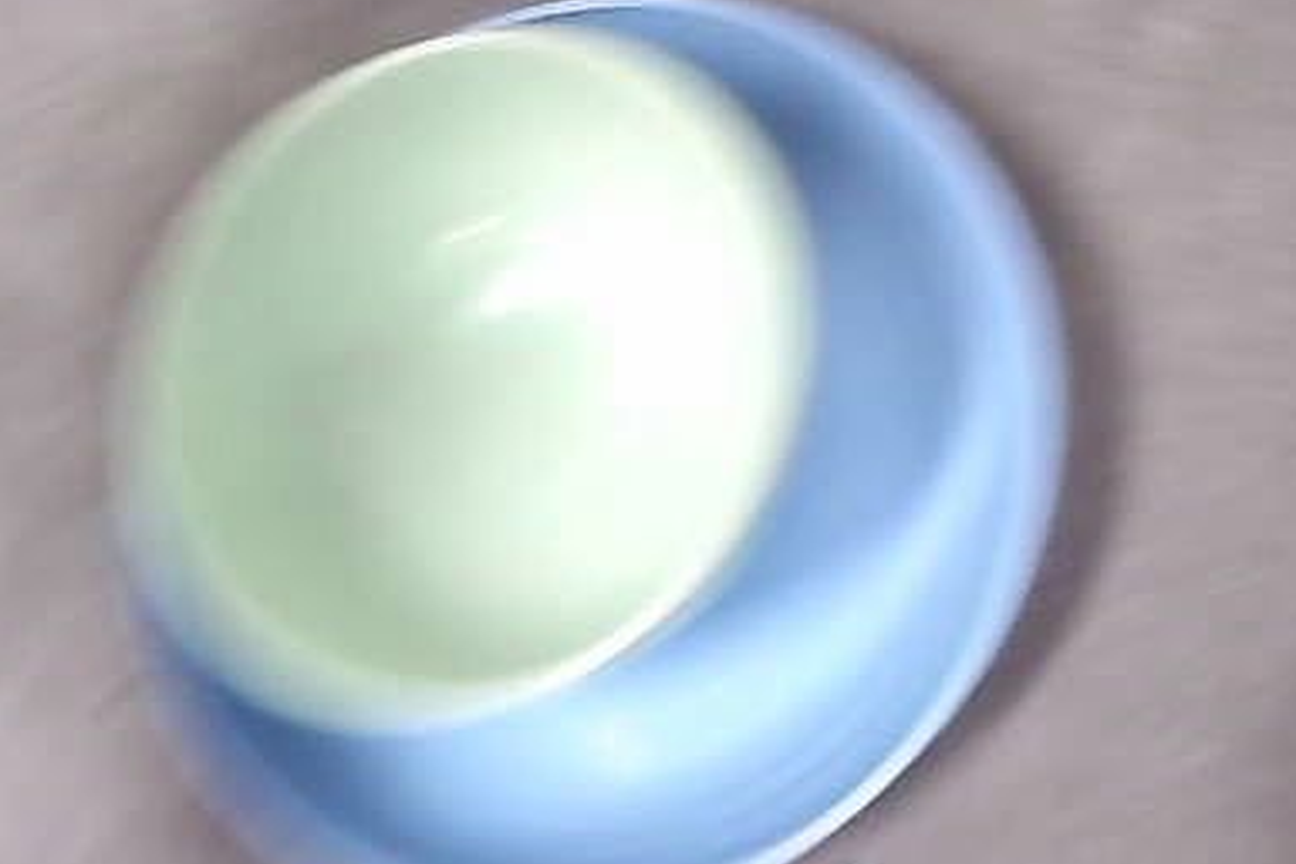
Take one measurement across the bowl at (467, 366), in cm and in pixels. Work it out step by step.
Physical size ~ 13.6 cm
Edges: (467, 35), (467, 717)
Apparent size = 717 - 35 = 682 px
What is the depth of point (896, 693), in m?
0.288
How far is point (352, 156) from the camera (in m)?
0.321
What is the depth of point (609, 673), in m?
0.312
